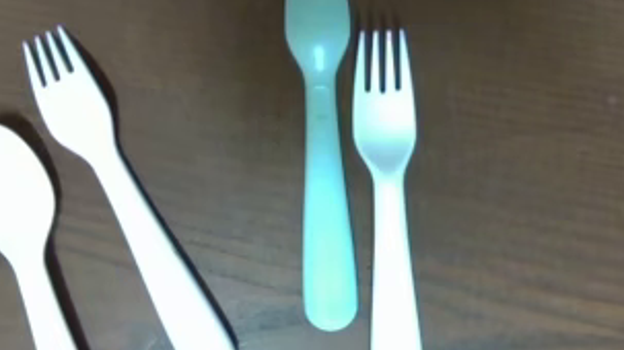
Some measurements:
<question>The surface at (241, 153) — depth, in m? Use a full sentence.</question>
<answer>Measured from the camera, the surface at (241, 153) is 0.278 metres away.</answer>
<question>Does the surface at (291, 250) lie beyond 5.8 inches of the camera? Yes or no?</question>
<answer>Yes</answer>
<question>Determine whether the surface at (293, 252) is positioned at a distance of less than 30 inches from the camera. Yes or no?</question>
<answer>Yes</answer>
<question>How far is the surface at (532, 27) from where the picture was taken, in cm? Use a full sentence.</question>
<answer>Seen from the camera, the surface at (532, 27) lies at a depth of 27.9 centimetres.</answer>
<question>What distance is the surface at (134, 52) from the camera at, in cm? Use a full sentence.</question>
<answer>The surface at (134, 52) lies at roughly 27.9 centimetres from the camera.</answer>
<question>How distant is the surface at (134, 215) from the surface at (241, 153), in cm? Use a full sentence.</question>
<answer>The surface at (241, 153) and the surface at (134, 215) sit about 5.1 centimetres from each other.</answer>
